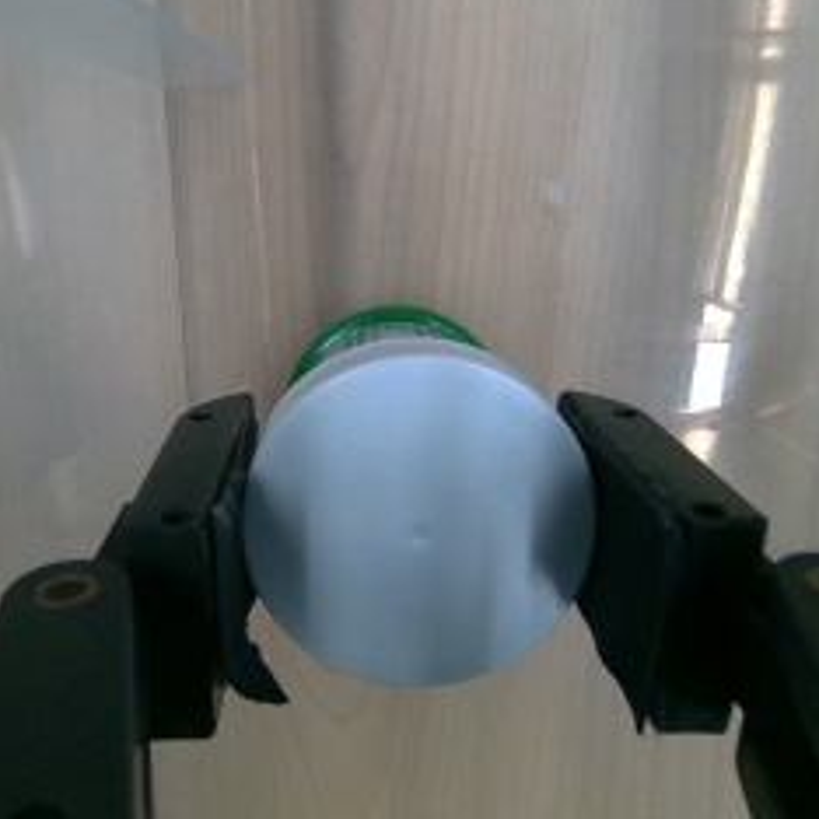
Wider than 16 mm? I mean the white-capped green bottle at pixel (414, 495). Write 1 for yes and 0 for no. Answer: 1
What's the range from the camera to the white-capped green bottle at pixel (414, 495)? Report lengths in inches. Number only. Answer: 3
